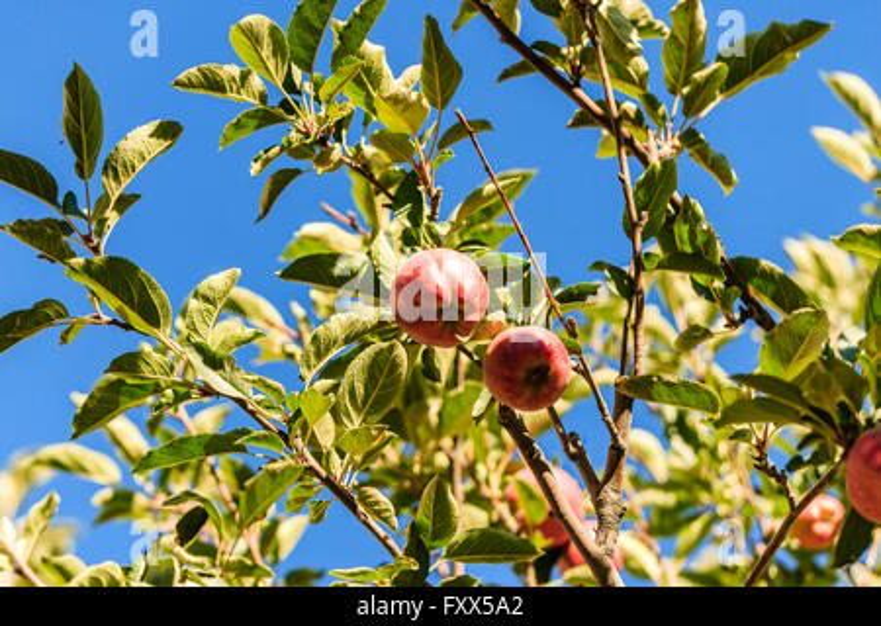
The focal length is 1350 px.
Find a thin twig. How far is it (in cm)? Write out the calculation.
Position in the image: (547, 286)
Endpoints: (457, 110), (621, 443)
Size in the image = sqrt((621 - 457)^2 + (443 - 110)^2) = 371 px
True size: about 26.9 cm
Depth = focal length * true size / size in the image = 1350 * 26.9 / 371 = 97.9 cm
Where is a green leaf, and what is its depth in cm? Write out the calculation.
Position in the image: (192, 448)
Endpoints: (134, 468), (253, 431)
Size in the image = sqrt((253 - 134)^2 + (468 - 431)^2) = 125 px
True size: about 9.1 cm
Depth = focal length * true size / size in the image = 1350 * 9.1 / 125 = 98.3 cm
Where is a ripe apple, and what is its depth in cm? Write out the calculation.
Position in the image: (439, 298)
Endpoints: (429, 345), (447, 249)
Size in the image = sqrt((447 - 429)^2 + (345 - 249)^2) = 98 px
True size: about 7.1 cm
Depth = focal length * true size / size in the image = 1350 * 7.1 / 98 = 97.8 cm
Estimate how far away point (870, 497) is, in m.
0.86
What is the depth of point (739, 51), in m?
1.09
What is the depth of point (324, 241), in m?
1.29
